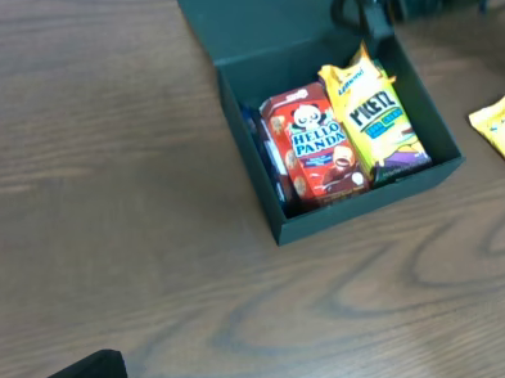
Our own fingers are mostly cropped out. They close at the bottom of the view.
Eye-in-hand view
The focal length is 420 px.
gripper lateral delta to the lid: left 7.7 cm
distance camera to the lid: 45.2 cm
